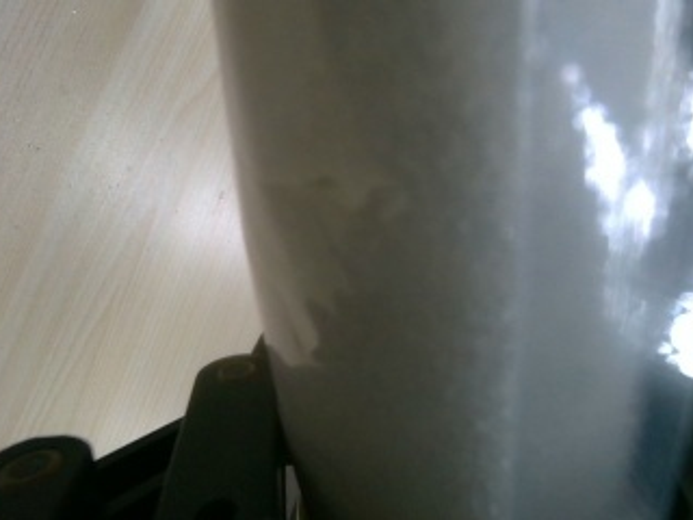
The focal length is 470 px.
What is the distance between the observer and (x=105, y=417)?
11.56 inches

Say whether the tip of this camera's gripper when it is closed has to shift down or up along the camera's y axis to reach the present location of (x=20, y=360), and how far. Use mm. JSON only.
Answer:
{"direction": "down", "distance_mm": 36}

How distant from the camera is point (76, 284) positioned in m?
0.230

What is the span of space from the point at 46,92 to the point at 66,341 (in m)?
0.117

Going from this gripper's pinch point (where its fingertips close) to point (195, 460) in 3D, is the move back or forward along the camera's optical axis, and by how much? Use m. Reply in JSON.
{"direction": "back", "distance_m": 0.051}

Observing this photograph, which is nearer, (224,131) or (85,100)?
(85,100)

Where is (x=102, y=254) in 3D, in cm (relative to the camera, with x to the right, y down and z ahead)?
(-11.8, -0.3, 24.1)

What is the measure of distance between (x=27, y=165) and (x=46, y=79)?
32 millimetres

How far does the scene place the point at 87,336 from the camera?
0.822 ft

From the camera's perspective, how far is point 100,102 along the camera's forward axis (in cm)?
20.5

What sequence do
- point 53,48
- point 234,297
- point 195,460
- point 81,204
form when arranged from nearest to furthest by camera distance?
point 195,460 → point 53,48 → point 81,204 → point 234,297

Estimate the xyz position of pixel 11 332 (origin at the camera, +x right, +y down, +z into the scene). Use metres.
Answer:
(-0.134, 0.029, 0.201)

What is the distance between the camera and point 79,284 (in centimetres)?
23.1

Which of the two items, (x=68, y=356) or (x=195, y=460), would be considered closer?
(x=195, y=460)

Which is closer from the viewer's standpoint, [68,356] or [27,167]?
[27,167]

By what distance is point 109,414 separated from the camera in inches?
11.65

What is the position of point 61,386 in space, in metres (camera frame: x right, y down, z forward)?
(-0.139, 0.062, 0.244)

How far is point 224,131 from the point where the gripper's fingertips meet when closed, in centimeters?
24.2

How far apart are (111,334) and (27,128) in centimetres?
13.0

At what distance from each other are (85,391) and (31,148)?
0.142 m

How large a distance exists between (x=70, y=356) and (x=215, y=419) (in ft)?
0.694

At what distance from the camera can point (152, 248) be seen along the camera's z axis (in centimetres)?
28.1

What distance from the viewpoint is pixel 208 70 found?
0.277 metres

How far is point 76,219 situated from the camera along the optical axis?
0.707 ft

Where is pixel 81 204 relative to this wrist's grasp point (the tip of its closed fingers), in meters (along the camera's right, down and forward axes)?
(-0.133, -0.030, 0.103)

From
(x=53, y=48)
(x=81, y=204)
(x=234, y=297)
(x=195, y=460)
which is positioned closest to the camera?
(x=195, y=460)

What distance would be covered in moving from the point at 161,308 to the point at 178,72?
14.7 cm
